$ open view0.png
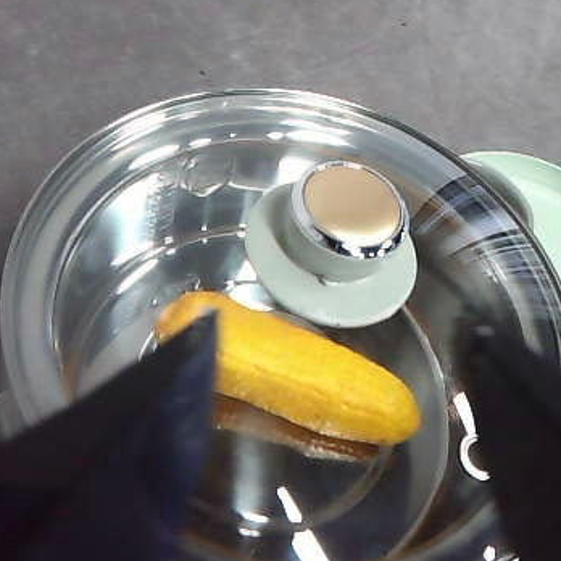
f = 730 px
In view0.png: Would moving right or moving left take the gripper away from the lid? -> right
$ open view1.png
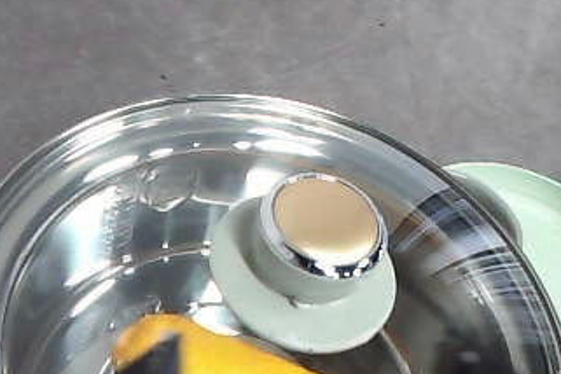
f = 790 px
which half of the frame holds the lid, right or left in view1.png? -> left
